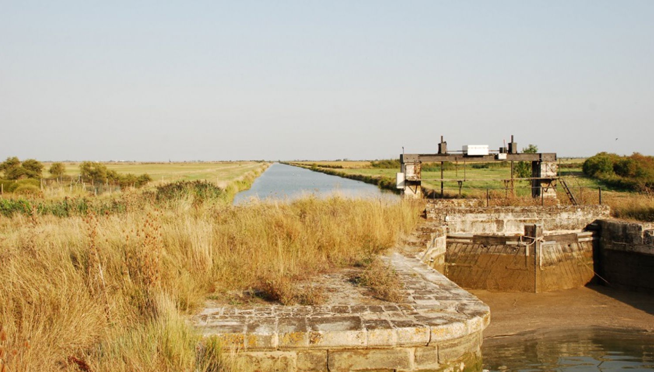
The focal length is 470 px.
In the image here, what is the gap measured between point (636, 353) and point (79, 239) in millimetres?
9082

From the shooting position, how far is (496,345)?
8.13 meters

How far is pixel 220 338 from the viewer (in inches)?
175

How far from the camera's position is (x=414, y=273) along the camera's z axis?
287 inches

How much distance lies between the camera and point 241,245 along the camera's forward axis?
7652mm

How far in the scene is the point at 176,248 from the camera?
6.89m

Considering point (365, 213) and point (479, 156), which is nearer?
point (365, 213)

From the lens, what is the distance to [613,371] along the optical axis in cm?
716

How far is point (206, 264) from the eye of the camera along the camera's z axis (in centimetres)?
652

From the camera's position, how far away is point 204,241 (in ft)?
22.4

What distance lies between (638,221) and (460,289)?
8.54 metres

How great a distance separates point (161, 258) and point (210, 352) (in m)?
2.15

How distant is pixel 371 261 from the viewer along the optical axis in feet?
24.9

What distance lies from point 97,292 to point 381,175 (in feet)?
162

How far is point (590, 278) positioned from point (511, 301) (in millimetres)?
3305

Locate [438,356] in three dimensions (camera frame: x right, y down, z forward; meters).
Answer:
(1.17, 1.80, 4.95)

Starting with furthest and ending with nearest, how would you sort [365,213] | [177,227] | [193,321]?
1. [365,213]
2. [177,227]
3. [193,321]

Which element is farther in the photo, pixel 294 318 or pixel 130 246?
pixel 130 246

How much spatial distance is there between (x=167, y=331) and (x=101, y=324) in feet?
3.34

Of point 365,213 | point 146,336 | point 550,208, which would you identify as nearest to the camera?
point 146,336

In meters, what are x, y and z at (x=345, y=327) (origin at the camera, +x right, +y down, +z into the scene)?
(0.19, 1.46, 4.85)

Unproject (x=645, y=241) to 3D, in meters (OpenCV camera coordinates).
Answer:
(7.72, 1.34, 11.39)

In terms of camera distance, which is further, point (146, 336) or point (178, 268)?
point (178, 268)
